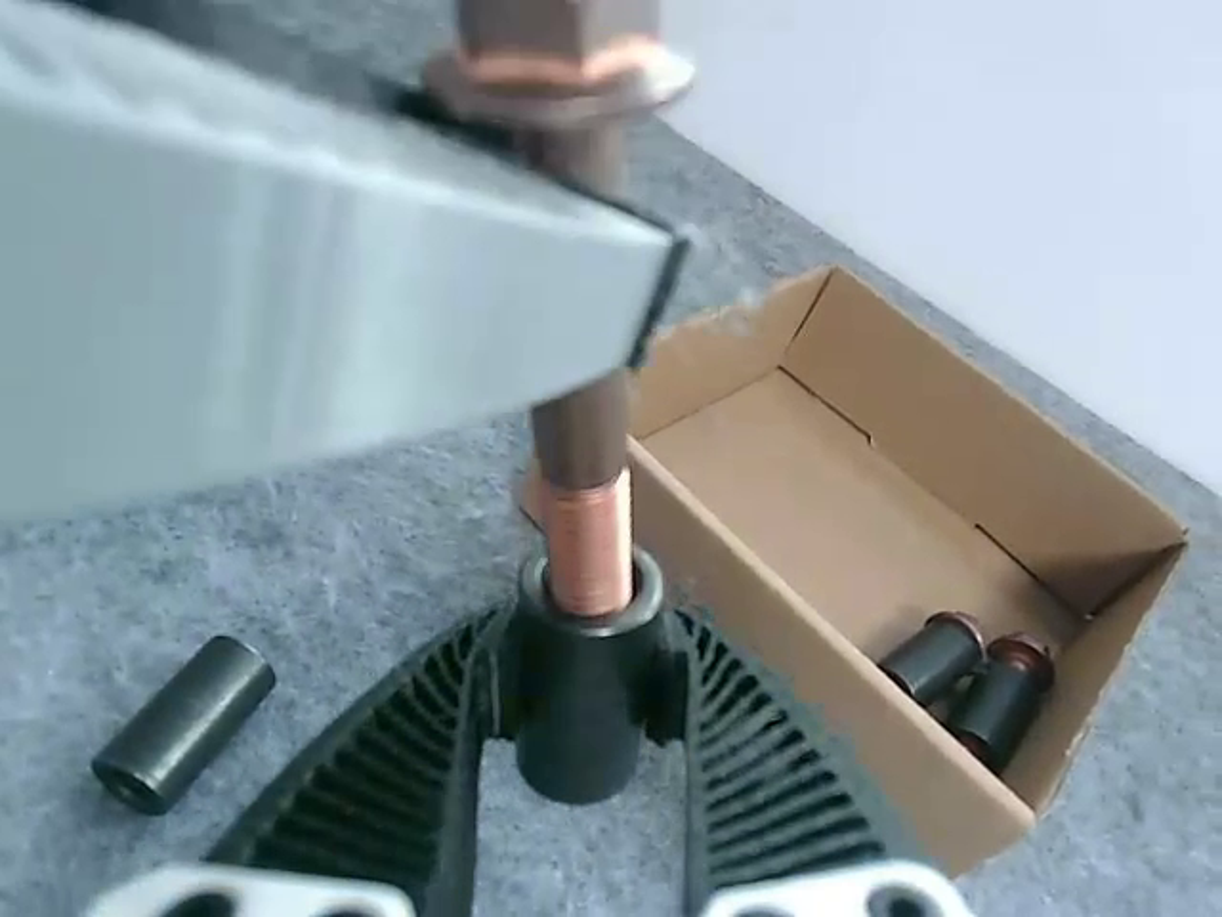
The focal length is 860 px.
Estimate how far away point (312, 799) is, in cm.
8.3
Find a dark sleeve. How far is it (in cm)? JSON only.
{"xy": [575, 717], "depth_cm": 11.4}
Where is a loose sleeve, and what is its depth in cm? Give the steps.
Pixel: (182, 723)
Edges: (155, 693), (216, 753)
Size in pixels = sqrt((216 - 155)**2 + (753 - 693)**2) = 86 px
True size ~ 1.8 cm
Depth = focal length * true size / size in pixels = 860 * 1.8 / 86 = 18.0 cm
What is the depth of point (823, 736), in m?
0.095
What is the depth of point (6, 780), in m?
0.171
